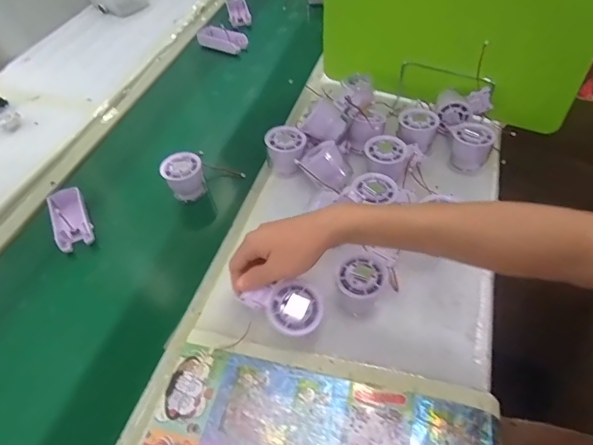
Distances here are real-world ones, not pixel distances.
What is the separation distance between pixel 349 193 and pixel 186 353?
262 millimetres

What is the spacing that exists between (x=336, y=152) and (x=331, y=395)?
32.0 centimetres

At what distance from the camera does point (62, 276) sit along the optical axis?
58.6 cm

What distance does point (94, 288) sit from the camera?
57.9 centimetres

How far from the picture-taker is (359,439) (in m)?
0.430

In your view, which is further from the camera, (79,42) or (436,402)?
(79,42)

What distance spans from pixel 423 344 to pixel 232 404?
0.705 feet

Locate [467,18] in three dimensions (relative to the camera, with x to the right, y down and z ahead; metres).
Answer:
(0.238, -0.283, 0.617)

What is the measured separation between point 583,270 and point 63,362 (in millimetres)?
546

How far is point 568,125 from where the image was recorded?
95.2 centimetres

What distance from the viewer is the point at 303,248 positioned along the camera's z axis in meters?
0.431

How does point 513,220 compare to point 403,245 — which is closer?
point 513,220

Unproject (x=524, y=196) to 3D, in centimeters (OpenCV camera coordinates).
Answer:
(53.6, -6.1, 104.5)

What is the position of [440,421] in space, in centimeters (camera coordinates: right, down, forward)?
(14.1, 19.5, 43.5)

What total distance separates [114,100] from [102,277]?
1.299ft

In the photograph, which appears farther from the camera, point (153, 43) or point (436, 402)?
point (153, 43)

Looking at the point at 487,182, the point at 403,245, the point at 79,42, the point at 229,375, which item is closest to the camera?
the point at 403,245

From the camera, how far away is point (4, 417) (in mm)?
488

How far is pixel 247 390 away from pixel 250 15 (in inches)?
33.22

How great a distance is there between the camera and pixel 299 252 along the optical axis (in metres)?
0.433

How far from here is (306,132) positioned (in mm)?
649

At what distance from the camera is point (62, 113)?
2.704 feet

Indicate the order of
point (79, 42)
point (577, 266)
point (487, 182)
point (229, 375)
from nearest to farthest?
point (577, 266) < point (229, 375) < point (487, 182) < point (79, 42)
